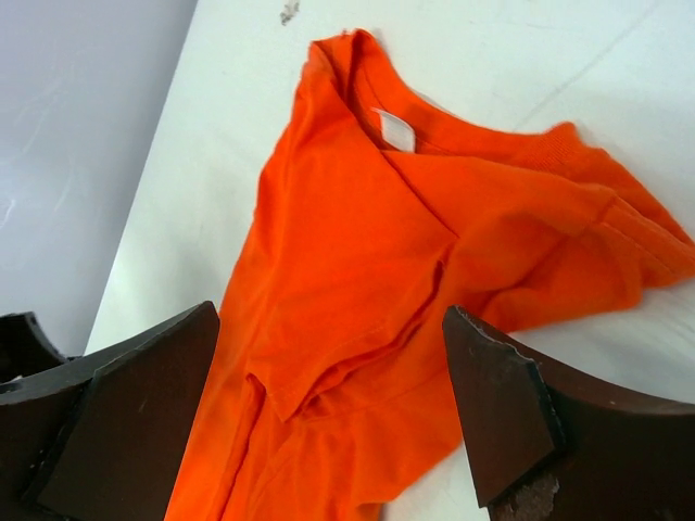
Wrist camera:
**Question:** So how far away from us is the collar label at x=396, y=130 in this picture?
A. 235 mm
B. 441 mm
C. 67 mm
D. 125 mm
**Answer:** A

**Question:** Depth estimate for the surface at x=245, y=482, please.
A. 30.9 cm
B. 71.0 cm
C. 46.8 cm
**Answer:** A

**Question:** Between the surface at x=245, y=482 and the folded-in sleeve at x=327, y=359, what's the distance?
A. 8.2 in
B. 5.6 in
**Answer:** B

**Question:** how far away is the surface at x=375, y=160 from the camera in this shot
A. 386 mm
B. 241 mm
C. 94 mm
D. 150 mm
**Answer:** B

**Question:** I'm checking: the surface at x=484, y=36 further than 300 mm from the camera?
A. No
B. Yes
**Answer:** A

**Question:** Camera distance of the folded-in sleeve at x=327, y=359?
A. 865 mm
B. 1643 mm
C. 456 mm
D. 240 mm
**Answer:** D

